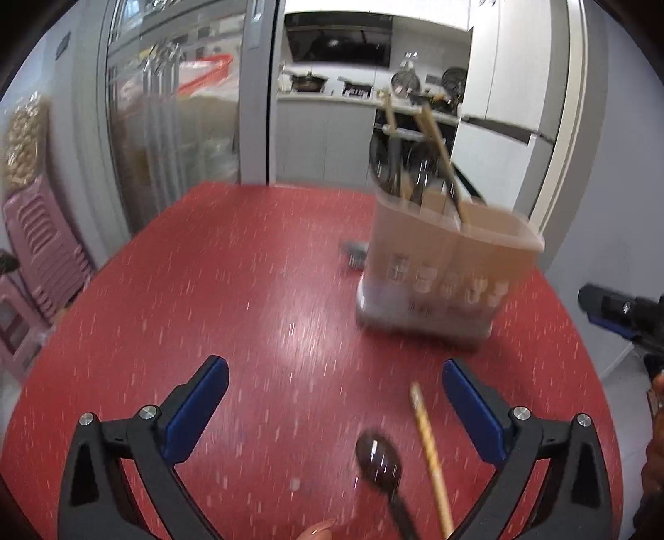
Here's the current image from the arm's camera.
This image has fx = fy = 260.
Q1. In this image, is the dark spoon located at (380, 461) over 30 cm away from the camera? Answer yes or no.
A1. no

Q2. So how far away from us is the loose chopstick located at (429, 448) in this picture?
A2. 15.7 cm

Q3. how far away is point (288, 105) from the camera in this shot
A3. 155.9 cm

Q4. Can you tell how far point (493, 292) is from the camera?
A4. 18.9 cm

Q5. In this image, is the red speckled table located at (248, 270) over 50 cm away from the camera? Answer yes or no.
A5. no

